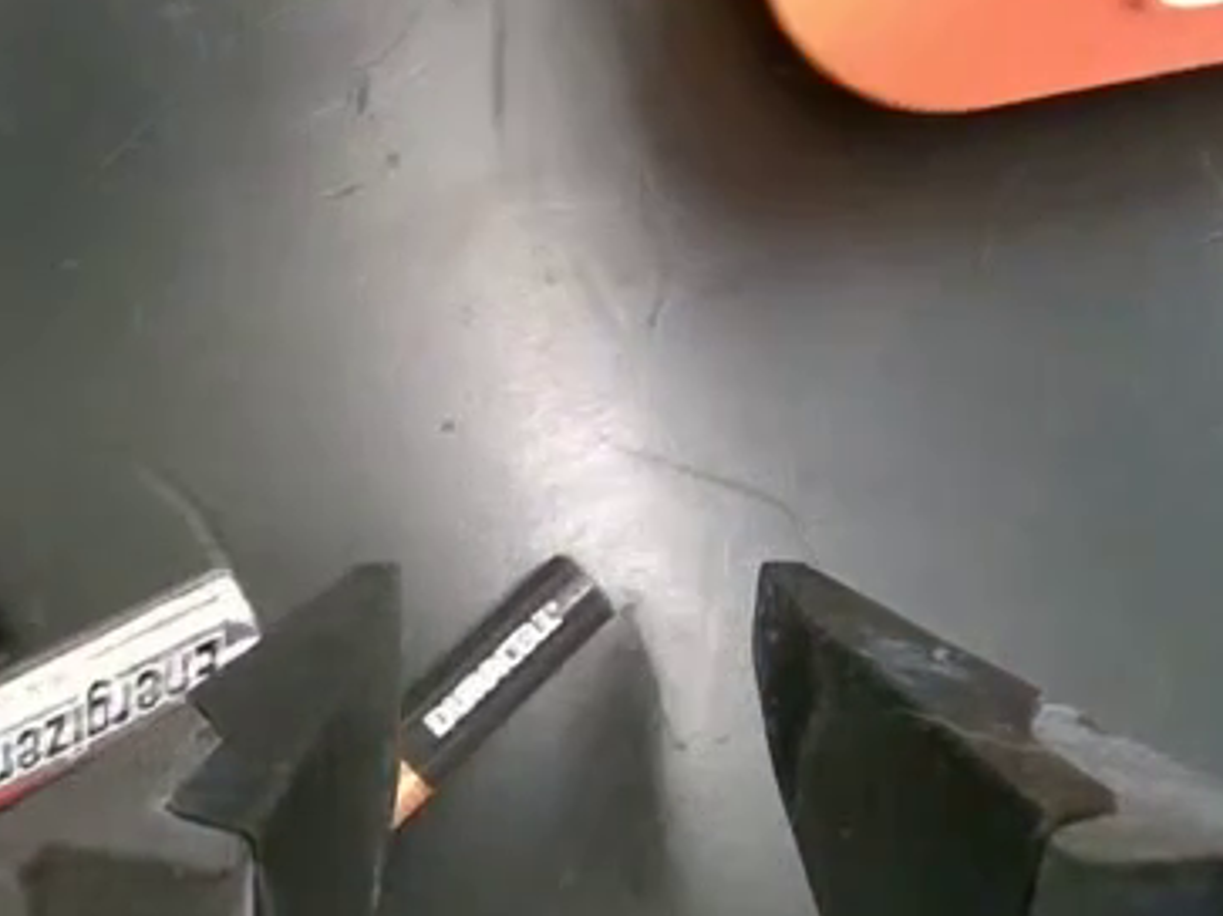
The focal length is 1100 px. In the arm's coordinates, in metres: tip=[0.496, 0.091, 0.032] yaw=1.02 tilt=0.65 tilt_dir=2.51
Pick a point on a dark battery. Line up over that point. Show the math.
Dark battery: pixel (507, 661)
Spot straight below the gripper: (538, 634)
Error right in the image ≈ -0.004 m
Error up in the image ≈ -0.003 m
Image right, in the arm's axes = (cos(yaw), sin(yaw)) = (cos(1.02), sin(1.02)) = (0.523, 0.852)
Image up, in the arm's axes = (-sin(yaw), cos(yaw)) = (-0.852, 0.523)
Move = error right × image right + error up × image up = -0.004 × (0.523, 0.852) + (-0.003) × (-0.852, 0.523) = (0.000, -0.005) m
New position = tip + move = (0.496, 0.091) + (0.000, -0.005) = (0.496, 0.086) m
Distance to move = √(0.000² + (-0.005)²) = 0.005 m
Lined up to begin with (within 0.02 m)? 0.005 < 0.02, so yes
